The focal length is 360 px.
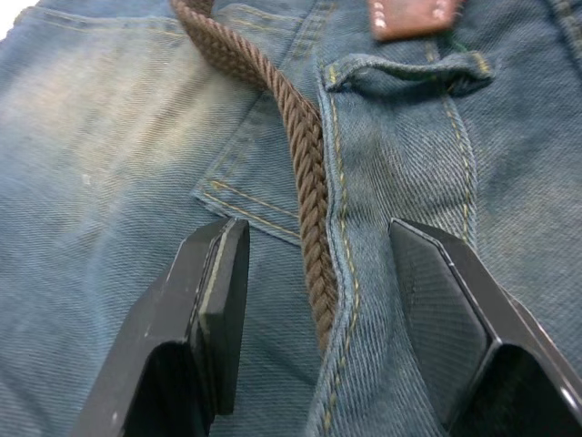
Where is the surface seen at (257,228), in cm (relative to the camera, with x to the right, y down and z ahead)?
(-1.1, 0.4, 11.6)

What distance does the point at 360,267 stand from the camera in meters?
0.087

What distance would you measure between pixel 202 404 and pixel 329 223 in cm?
4.9

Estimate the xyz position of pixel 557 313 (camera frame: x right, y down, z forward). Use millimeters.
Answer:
(63, 23, 84)

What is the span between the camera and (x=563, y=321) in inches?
3.28

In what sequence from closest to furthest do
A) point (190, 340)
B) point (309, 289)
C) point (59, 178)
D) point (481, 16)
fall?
point (190, 340), point (309, 289), point (481, 16), point (59, 178)

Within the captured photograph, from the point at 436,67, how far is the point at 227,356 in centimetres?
10.4

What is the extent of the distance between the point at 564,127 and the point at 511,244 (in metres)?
0.038

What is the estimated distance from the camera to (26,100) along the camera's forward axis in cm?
19.2

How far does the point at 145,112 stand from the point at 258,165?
68mm

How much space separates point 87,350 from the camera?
0.113 metres

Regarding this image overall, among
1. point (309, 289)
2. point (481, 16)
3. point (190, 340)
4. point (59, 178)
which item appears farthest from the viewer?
point (59, 178)

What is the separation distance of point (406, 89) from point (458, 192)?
40 millimetres

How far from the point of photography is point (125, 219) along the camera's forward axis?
0.431 ft

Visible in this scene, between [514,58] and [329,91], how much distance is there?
5.9 cm

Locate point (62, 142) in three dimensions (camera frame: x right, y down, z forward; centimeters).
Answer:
(-10.9, -3.6, 16.9)

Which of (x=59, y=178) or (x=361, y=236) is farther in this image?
(x=59, y=178)

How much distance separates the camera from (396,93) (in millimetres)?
118

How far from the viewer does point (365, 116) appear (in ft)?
0.372

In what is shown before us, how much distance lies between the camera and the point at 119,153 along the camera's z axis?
15.1cm

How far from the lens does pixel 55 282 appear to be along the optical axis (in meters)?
0.132

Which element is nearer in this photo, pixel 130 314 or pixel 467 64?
pixel 130 314
